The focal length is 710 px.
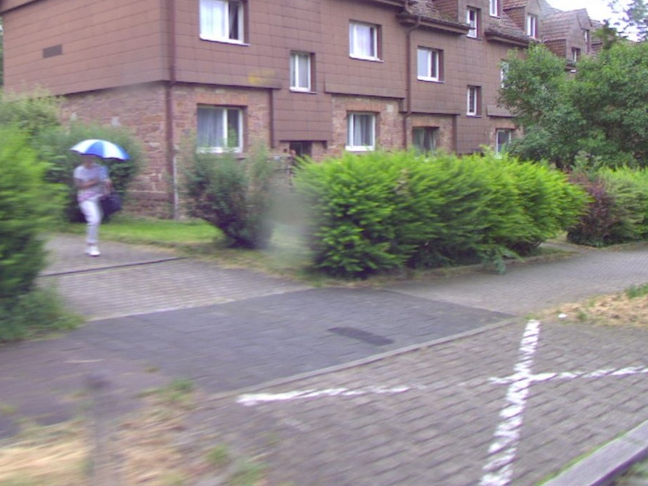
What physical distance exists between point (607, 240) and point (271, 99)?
27.6ft

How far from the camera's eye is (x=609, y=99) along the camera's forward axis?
21891 mm

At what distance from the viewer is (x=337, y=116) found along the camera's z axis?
21.0 meters

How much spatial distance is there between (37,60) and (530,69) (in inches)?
599

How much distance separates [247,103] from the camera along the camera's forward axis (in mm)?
18165

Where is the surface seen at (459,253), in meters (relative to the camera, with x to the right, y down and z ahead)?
(2.07, 0.13, 11.82)

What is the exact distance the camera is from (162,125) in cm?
1613

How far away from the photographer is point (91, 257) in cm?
1004

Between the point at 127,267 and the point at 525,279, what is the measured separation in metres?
5.57

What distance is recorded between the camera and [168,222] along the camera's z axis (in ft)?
49.5

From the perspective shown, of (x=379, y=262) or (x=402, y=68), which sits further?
(x=402, y=68)

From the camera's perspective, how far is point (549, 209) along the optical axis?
13.5 metres

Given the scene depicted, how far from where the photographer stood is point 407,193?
9616 mm

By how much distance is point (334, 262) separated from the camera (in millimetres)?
9440

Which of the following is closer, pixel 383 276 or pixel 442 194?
pixel 383 276

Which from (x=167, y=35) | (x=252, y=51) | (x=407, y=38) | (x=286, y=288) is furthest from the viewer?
(x=407, y=38)

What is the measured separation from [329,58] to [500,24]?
1095cm

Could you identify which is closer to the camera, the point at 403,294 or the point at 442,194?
the point at 403,294

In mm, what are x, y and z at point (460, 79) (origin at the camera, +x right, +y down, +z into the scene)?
(4765, -5627, 26122)

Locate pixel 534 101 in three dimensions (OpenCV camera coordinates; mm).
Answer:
(6526, -4369, 23808)

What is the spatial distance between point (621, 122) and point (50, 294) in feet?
68.8

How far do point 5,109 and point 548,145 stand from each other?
1568cm

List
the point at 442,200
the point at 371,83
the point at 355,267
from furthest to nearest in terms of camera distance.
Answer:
1. the point at 371,83
2. the point at 442,200
3. the point at 355,267
